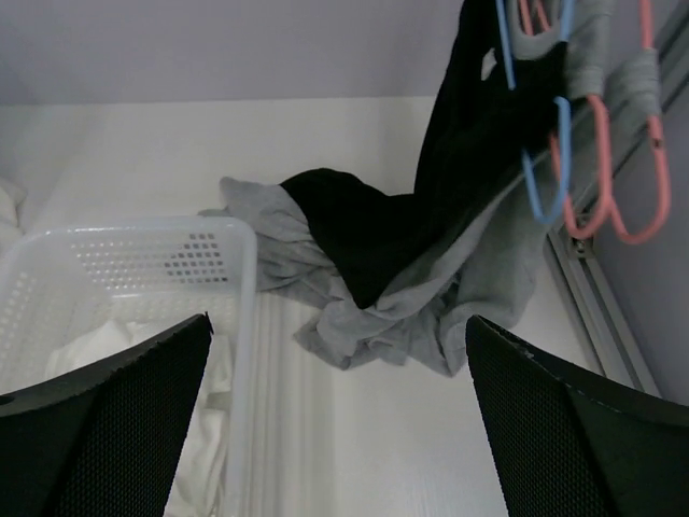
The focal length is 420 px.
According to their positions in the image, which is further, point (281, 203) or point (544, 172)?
point (281, 203)

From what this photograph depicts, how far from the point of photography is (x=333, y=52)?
66.0cm

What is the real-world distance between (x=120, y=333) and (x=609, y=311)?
55.1cm

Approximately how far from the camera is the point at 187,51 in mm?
650

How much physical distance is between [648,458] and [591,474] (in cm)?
1.6

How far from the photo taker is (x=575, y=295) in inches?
20.03

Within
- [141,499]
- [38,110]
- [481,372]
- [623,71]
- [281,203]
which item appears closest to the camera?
[141,499]

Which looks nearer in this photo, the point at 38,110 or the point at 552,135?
the point at 552,135

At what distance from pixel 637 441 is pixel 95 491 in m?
0.10

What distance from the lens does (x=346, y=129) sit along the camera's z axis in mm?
689

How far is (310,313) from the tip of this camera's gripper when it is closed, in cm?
37.1

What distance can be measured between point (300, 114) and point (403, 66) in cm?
18.5

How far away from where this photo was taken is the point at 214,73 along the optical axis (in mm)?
685

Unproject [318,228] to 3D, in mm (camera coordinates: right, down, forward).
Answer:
(-30, -38, 486)

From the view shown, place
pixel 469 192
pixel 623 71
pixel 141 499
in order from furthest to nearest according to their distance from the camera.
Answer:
1. pixel 469 192
2. pixel 623 71
3. pixel 141 499

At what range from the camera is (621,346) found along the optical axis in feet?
1.53

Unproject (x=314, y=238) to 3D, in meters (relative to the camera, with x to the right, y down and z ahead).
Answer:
(-0.033, -0.026, 0.475)

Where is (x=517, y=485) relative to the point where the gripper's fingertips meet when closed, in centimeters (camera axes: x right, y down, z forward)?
(4.7, 3.6, -4.4)

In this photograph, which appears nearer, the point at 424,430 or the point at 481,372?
the point at 481,372

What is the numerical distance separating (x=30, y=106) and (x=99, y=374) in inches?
33.75

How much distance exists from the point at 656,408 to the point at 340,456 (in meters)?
0.41

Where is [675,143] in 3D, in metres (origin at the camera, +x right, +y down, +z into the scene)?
(0.323, -0.115, 0.407)

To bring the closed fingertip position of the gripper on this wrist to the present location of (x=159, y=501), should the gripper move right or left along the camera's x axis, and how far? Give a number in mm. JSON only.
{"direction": "left", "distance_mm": 44}

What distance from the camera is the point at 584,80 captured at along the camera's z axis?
20.0 cm

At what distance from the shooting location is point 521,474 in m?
0.10

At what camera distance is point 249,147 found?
66.9cm

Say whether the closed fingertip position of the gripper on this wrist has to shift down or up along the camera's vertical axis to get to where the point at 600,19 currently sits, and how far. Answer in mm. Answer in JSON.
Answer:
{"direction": "up", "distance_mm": 135}
